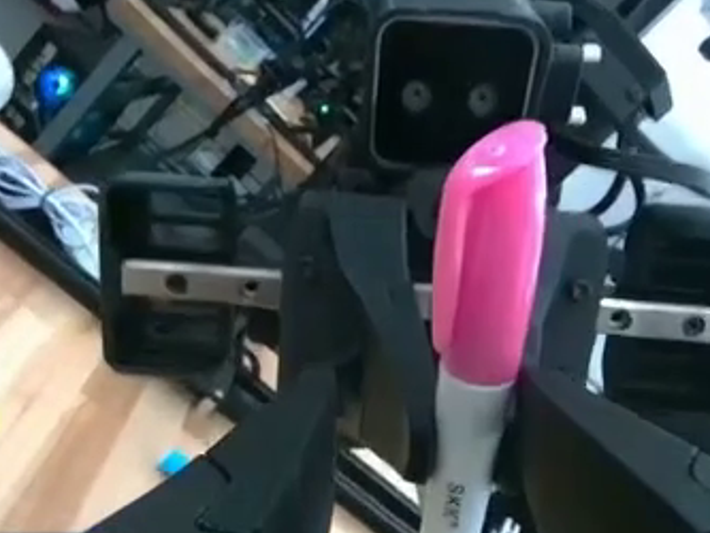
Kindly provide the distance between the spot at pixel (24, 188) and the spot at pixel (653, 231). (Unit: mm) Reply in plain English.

approx 584mm

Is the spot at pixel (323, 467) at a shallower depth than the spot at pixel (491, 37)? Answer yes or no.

yes

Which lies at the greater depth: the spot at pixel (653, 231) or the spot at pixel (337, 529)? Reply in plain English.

That's the spot at pixel (337, 529).

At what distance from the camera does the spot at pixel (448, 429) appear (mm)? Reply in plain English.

I'd estimate 105mm.

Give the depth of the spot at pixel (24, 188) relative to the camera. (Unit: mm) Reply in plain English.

About 629mm from the camera.

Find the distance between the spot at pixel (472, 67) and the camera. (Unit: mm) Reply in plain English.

It's 193mm away.

